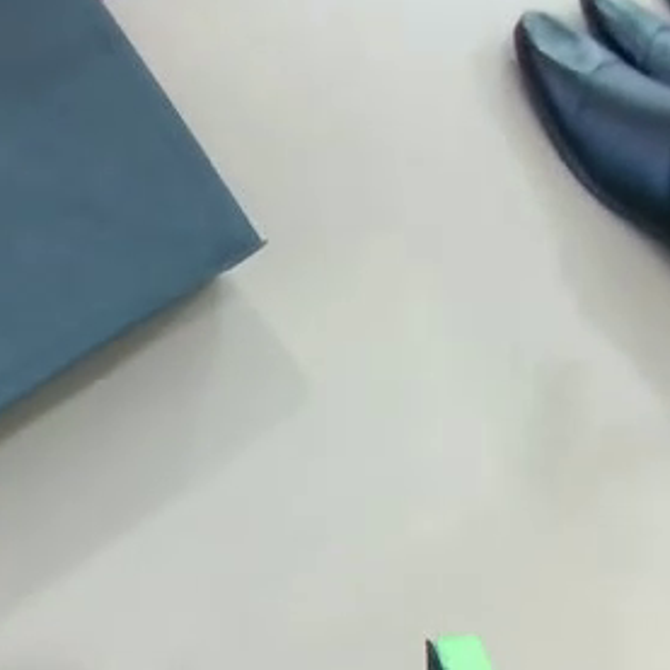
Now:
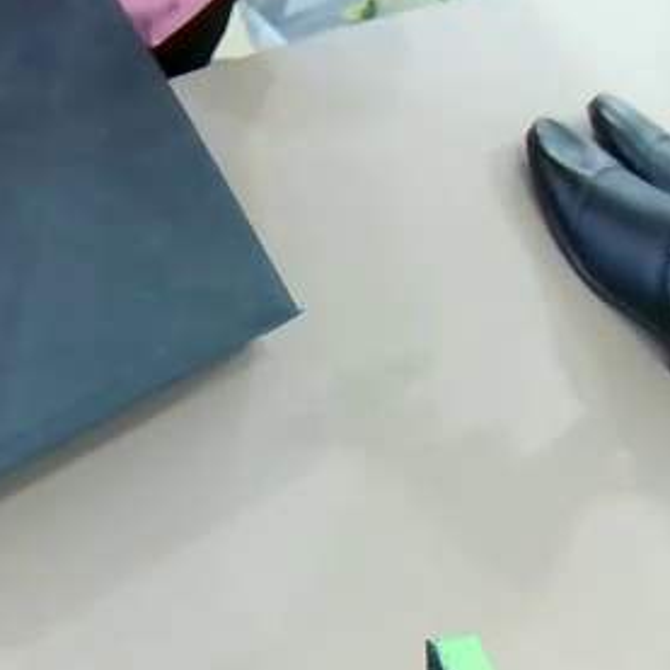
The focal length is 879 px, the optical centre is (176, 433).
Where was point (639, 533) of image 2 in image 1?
[658, 464]
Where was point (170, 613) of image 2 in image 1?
[142, 586]
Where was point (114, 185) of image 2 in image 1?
[46, 118]
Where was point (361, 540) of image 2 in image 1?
[350, 491]
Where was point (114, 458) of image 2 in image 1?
[72, 418]
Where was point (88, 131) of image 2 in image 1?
[13, 62]
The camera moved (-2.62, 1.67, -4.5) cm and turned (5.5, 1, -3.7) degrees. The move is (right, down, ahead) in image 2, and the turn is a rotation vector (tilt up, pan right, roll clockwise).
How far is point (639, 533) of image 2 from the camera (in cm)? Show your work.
Match in image 1: (658, 464)
Lens distortion: too large to triangulate
Depth ≈ 51.0 cm
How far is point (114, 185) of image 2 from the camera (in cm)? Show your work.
Match in image 1: (46, 118)
Lens distortion: too large to triangulate
Depth ≈ 43.3 cm
